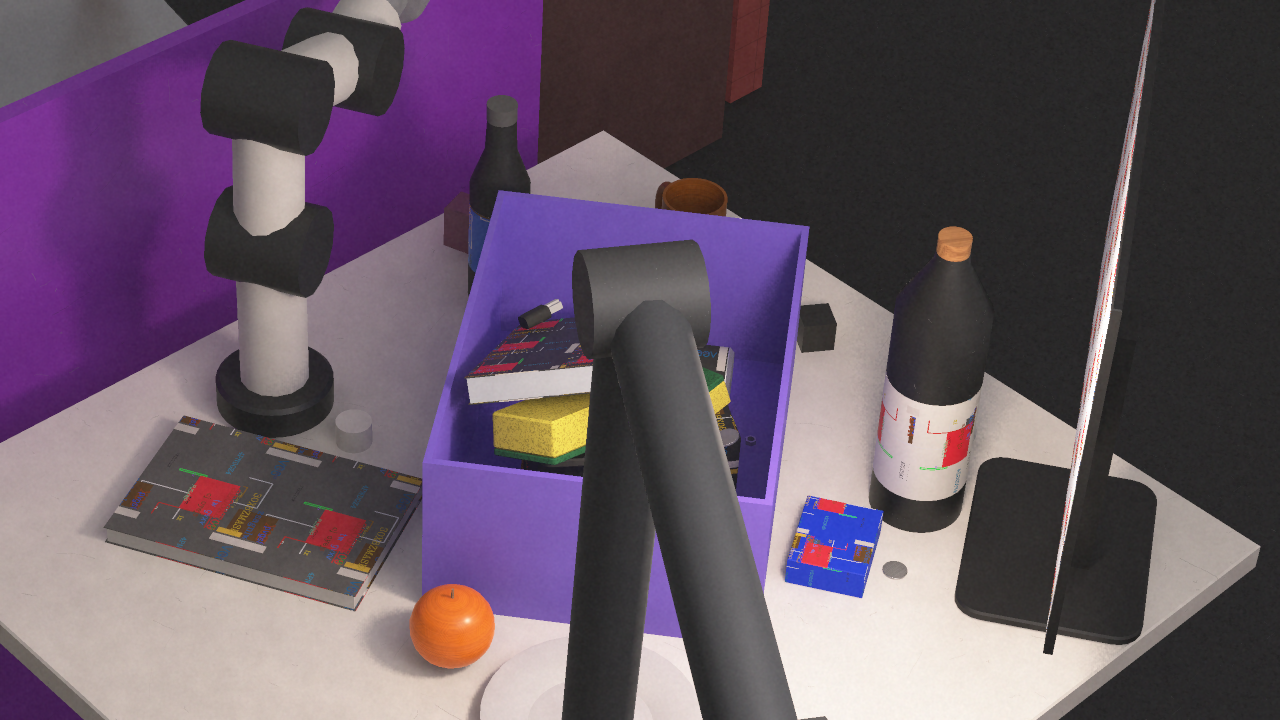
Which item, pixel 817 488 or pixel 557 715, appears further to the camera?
pixel 817 488

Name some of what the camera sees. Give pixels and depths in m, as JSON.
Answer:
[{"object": "sponge", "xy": [542, 429], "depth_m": 2.482}, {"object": "monitor", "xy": [1037, 491], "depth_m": 2.700}]

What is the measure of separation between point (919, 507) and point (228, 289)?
31.54 inches

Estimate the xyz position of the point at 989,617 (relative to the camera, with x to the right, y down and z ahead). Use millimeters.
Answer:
(313, 231, 2570)

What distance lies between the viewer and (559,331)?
2.656 metres

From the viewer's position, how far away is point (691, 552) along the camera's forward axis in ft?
5.636

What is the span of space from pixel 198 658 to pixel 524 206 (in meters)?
0.556

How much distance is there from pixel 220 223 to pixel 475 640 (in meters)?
0.458

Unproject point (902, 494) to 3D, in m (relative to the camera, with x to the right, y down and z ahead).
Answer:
(0.241, 0.124, 2.638)

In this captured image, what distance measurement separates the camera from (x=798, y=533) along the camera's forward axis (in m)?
2.610

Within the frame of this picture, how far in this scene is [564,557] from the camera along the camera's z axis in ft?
8.188

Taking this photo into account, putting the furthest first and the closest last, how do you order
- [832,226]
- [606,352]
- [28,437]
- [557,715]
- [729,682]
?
[832,226] > [28,437] > [557,715] > [606,352] > [729,682]

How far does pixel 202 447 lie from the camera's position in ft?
8.772

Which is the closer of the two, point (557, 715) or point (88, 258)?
point (557, 715)

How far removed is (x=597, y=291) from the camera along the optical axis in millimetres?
1820

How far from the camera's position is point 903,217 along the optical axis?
441.1 cm

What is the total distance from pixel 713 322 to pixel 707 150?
1731 mm

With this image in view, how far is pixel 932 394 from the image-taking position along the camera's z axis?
8.385ft
